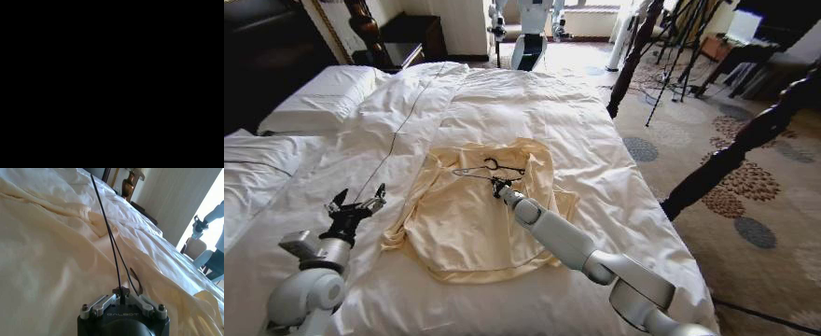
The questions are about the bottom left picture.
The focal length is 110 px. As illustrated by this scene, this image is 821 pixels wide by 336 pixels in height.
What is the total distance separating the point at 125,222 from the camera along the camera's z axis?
0.736 metres

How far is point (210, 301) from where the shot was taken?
0.971 feet

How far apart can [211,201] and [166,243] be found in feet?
8.860

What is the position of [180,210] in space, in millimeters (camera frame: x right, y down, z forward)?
(1644, -791, 2750)

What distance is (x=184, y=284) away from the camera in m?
0.469

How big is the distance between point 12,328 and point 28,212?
0.207 metres

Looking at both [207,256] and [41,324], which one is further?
[207,256]

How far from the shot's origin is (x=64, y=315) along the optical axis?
157 millimetres

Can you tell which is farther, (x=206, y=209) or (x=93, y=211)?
(x=206, y=209)

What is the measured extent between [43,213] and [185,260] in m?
1.119

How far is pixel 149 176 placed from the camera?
271.7 cm

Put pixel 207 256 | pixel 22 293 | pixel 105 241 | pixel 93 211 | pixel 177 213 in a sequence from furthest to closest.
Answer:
pixel 177 213, pixel 207 256, pixel 93 211, pixel 105 241, pixel 22 293

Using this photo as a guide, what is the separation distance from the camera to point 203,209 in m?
2.726

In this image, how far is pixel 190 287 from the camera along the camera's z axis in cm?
48.5

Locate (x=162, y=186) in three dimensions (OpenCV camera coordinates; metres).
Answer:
(1.305, -1.336, 2.968)

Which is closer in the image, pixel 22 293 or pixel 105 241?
pixel 22 293

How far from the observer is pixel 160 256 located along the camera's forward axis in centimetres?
61.0

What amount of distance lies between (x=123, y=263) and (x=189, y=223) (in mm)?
2945

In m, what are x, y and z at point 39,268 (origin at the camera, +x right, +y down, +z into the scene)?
(-0.123, 0.018, 0.188)

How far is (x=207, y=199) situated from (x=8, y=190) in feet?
11.460

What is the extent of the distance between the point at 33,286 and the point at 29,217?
148 millimetres

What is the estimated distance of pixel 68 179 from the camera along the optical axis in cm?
62.4

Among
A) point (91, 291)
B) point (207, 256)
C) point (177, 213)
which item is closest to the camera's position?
point (91, 291)
